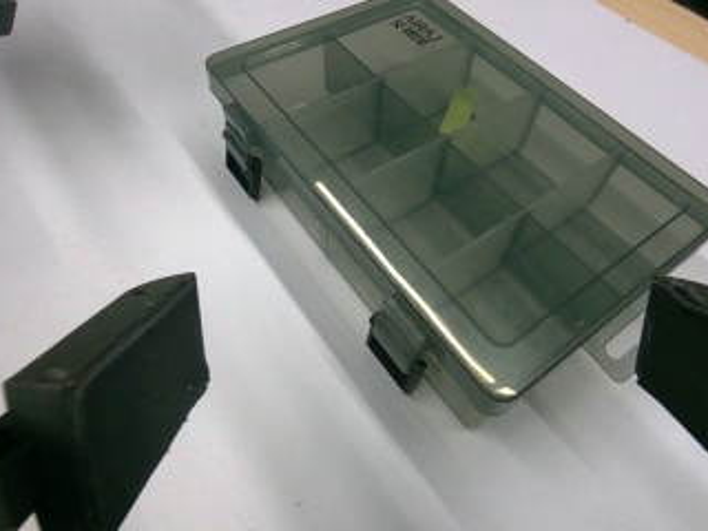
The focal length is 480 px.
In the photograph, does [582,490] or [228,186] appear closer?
[582,490]

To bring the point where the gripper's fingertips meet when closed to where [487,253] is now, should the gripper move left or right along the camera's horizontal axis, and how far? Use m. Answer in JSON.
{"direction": "right", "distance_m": 0.040}

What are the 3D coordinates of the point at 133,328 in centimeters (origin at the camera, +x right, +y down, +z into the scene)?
(-3.2, 0.9, 7.1)

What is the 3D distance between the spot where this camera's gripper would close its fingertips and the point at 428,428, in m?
0.090

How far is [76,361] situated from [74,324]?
0.532 feet

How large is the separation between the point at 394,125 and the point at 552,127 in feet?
0.259

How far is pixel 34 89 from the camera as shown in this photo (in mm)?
280

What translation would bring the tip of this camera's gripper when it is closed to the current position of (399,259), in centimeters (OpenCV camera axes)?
(0.1, -0.8, 5.5)

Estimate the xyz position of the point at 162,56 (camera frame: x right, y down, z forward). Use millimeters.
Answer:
(-117, -128, 299)

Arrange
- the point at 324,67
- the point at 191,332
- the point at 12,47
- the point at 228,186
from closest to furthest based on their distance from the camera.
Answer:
the point at 191,332 < the point at 228,186 < the point at 324,67 < the point at 12,47

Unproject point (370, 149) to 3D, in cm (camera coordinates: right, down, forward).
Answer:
(0.9, -6.2, 25.7)

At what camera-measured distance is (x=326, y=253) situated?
217mm

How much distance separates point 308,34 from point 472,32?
0.084 m

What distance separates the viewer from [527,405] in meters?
0.186

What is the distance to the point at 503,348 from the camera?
15.1 centimetres

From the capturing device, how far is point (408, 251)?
0.170 meters

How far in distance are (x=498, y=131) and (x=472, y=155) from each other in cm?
1.7

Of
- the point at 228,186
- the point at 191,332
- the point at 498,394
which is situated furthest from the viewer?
the point at 228,186

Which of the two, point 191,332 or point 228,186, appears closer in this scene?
point 191,332

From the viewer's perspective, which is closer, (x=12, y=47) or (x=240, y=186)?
(x=240, y=186)

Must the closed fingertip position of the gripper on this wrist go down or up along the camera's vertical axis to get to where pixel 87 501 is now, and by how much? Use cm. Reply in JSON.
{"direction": "down", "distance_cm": 2.3}

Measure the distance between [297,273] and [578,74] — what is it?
22.7 centimetres

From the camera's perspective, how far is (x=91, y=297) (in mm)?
210

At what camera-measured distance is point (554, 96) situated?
0.731 ft

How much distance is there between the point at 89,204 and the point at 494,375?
20.2cm

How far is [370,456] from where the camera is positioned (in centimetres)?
17.6

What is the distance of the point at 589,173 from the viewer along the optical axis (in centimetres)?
20.3
